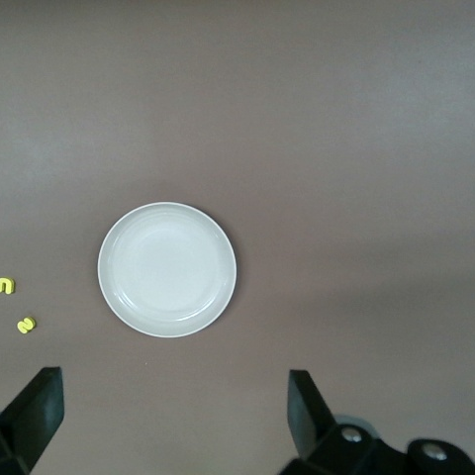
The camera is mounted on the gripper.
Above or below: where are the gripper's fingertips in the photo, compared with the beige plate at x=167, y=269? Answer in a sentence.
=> In the photo, the gripper's fingertips are below the beige plate at x=167, y=269.
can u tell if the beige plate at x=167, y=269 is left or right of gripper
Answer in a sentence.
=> The beige plate lies to the gripper's left.
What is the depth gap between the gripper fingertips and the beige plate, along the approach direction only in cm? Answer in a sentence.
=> To be level with the beige plate, the gripper must still advance 40.3cm.
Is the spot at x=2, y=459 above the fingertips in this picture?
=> No.
